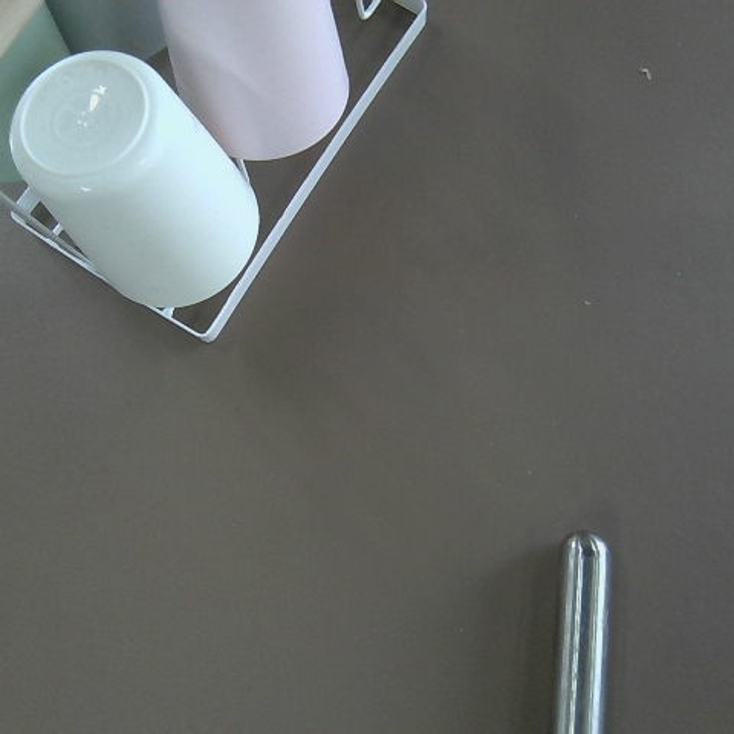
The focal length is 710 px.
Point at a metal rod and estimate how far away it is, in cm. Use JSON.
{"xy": [584, 595], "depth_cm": 33.9}
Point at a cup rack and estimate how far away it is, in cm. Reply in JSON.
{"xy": [3, 198], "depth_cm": 26.7}
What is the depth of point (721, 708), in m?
0.345
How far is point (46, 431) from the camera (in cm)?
38.1
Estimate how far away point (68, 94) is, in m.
0.235
